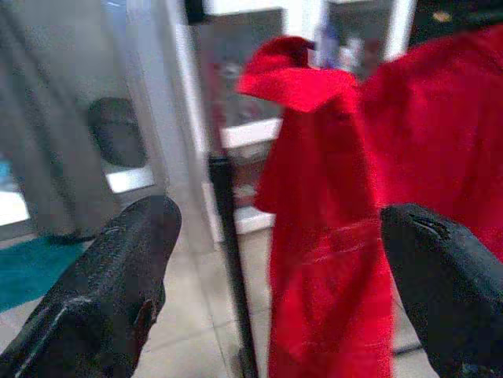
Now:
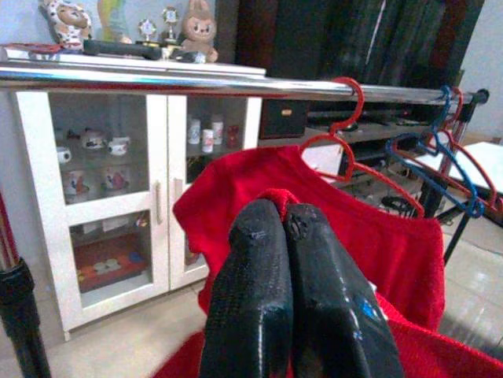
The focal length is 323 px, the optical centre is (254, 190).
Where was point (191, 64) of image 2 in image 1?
out of view
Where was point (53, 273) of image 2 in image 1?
[206, 191]
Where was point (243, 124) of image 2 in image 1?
[388, 40]
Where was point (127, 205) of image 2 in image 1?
[267, 130]
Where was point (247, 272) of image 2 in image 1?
on the gripper
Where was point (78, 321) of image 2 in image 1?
hidden
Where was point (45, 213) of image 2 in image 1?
[200, 136]
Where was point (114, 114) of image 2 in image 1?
[255, 37]
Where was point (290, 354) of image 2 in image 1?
on the gripper
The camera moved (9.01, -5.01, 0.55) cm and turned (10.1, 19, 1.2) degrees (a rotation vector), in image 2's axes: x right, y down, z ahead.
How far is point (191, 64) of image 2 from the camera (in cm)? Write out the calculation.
Same point in image 1: out of view, so can't triangulate
Depth ≈ 93.9 cm
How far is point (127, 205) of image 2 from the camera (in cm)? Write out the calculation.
Same point in image 1: (267, 130)
Lens distortion: small
Without the rotation = (267, 130) rotated by (-10.1, -19, -1.2) degrees = (157, 188)
Disparity in x = 157 − 127 = 30 px
Pixels from centre = 157 − 254 = -97 px
Depth = (focal length × move right − pixels from centre × move ahead) ÷ disparity = (323 × 9.01 − (-97) × 0.55) ÷ 30 = (2910.23 − (-53.35)) ÷ 30 = 2963.58 ÷ 30 = 98.8 cm
